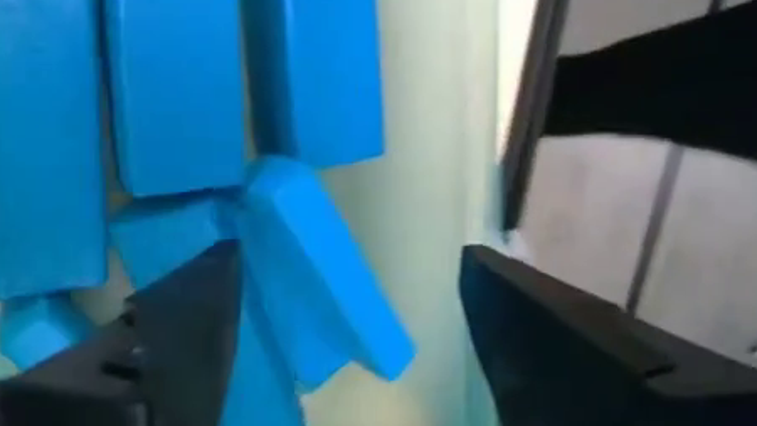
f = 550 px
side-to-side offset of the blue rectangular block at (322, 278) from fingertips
0.4 cm left.
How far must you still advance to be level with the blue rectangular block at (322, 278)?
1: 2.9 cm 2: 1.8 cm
1: 2.9 cm
